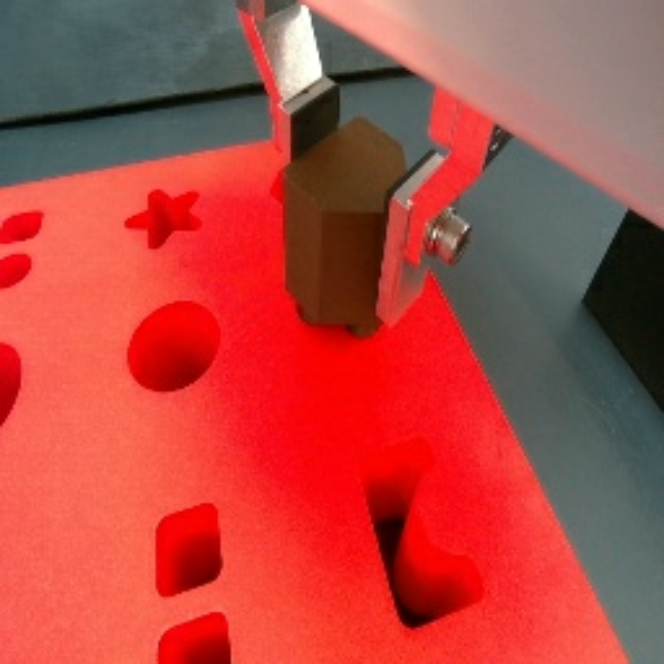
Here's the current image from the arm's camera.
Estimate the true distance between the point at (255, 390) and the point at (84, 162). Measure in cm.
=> About 26.4 cm
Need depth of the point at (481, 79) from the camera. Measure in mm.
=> About 67 mm
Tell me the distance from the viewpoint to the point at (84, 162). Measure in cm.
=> About 31.8 cm
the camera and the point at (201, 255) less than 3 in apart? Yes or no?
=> No
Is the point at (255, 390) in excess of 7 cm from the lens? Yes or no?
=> Yes
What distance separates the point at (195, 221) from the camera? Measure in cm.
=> About 20.2 cm
